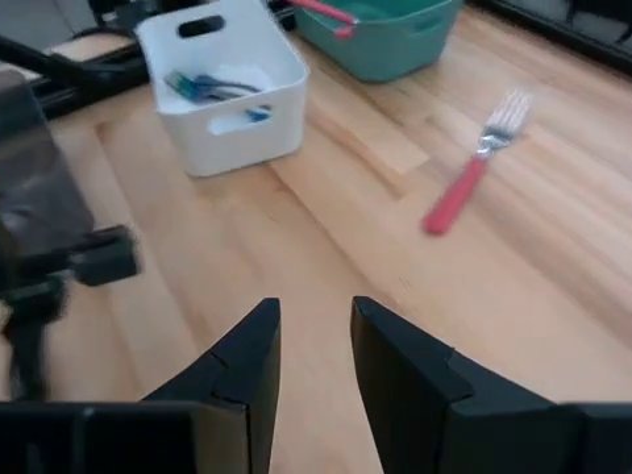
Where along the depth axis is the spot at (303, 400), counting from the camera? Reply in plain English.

Looking through the camera, the spot at (303, 400) is about 11.1in away.

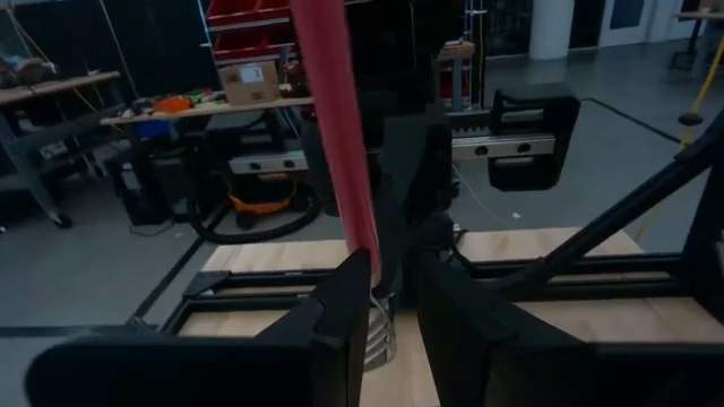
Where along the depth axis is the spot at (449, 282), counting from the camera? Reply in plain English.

Looking through the camera, the spot at (449, 282) is about 3.2in away.

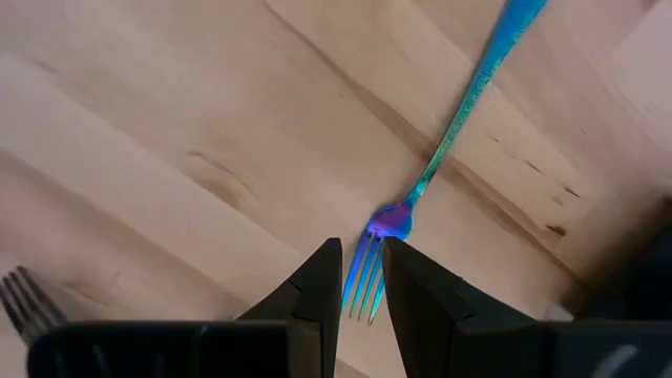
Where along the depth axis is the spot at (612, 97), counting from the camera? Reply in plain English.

Looking through the camera, the spot at (612, 97) is about 7.5in away.

